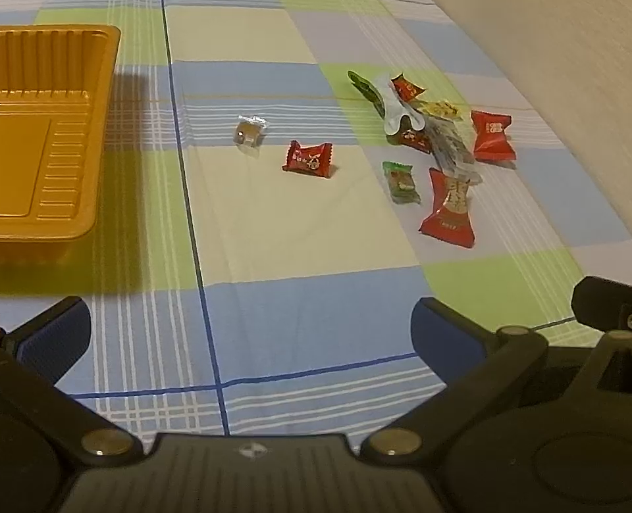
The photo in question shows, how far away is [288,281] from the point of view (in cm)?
36.4

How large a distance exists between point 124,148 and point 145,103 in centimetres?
7.0

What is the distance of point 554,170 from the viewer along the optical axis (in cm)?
52.9

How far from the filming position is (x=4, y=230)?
0.829ft

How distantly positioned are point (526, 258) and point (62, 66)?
48.7 cm

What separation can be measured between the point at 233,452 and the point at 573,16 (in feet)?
2.12

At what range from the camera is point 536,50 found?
1.920 ft

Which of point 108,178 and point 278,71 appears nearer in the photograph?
point 108,178

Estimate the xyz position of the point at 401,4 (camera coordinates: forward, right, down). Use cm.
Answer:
(72.4, 15.2, -40.4)

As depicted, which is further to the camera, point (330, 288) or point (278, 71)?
point (278, 71)

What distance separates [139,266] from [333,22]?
0.47m

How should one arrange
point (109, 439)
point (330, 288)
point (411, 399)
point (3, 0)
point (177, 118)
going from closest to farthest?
1. point (109, 439)
2. point (411, 399)
3. point (330, 288)
4. point (177, 118)
5. point (3, 0)

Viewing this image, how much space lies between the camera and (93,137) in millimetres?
318

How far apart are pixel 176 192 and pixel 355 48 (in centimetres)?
34.5

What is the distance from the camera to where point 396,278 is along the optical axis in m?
0.39

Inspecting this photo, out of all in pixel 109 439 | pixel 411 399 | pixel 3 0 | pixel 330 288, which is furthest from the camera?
pixel 3 0

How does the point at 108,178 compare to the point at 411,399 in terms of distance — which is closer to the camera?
the point at 411,399

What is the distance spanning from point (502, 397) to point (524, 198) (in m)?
0.45

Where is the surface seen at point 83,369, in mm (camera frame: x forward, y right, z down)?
(284, -144, 77)

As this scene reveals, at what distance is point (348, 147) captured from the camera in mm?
471

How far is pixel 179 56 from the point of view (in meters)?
0.51

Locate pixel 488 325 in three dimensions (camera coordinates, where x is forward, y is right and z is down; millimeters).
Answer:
(376, 138, 58)

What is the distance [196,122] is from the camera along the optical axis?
45.0cm
